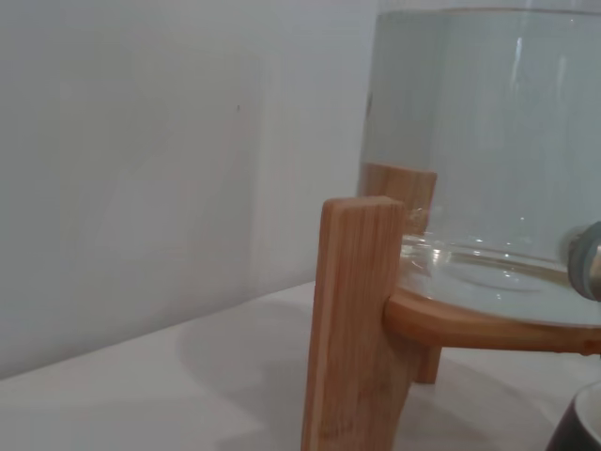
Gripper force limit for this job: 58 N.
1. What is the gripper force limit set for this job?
58 N
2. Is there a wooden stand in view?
Yes, there is a wooden stand in view.
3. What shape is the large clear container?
cylindrical
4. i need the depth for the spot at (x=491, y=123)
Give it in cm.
22.1 cm
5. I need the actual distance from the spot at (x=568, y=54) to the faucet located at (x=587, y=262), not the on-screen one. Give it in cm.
7.5 cm
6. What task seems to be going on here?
possibly using a drink dispenser
